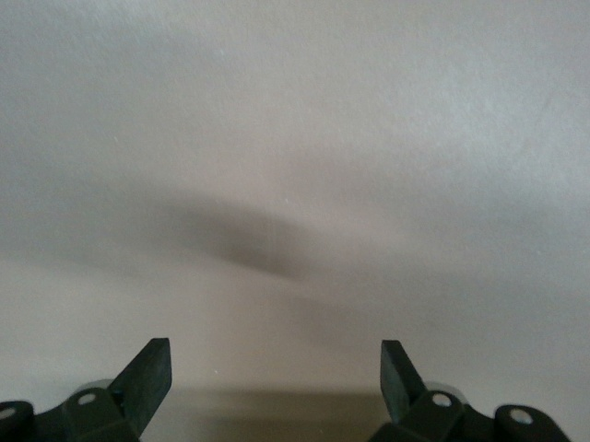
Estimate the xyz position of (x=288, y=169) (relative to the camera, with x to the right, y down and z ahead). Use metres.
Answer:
(-0.006, -0.031, 0.201)

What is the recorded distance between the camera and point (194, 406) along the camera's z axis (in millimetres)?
264

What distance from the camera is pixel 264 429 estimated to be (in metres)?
0.274

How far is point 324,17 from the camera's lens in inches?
6.89

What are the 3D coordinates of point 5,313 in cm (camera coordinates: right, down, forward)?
(-19.1, 5.8, 23.2)

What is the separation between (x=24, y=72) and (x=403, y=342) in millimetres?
273

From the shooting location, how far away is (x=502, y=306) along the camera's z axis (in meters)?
0.236

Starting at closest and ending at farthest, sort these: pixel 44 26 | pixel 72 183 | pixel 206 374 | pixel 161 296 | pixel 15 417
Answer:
pixel 15 417
pixel 44 26
pixel 72 183
pixel 161 296
pixel 206 374

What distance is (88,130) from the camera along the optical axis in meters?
0.192

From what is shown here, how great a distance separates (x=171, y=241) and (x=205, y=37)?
11.5cm

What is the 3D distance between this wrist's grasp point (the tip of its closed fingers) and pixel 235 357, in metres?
0.095

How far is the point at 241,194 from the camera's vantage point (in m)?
0.206

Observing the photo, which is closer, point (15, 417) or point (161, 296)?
point (15, 417)

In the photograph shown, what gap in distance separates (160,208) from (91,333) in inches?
4.18

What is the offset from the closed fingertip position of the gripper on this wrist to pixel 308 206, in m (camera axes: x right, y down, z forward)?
(0.016, -0.073, 0.045)

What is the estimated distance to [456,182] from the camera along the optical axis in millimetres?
205

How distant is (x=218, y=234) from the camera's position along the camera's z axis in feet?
0.704

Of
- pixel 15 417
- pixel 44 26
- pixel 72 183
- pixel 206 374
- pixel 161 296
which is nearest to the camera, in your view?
pixel 15 417

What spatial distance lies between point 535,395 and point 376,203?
200 millimetres

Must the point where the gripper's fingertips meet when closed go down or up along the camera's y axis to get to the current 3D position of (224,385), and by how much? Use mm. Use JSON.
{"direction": "down", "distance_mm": 54}

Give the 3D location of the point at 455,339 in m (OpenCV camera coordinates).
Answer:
(0.109, 0.079, 0.245)

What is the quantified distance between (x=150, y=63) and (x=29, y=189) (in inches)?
4.04

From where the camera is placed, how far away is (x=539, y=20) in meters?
0.176

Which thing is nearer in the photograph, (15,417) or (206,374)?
(15,417)

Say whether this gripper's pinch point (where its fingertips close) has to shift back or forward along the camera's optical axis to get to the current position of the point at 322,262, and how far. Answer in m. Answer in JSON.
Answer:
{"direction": "forward", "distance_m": 0.058}

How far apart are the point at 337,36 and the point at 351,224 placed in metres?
0.101

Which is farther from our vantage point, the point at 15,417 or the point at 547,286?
the point at 547,286
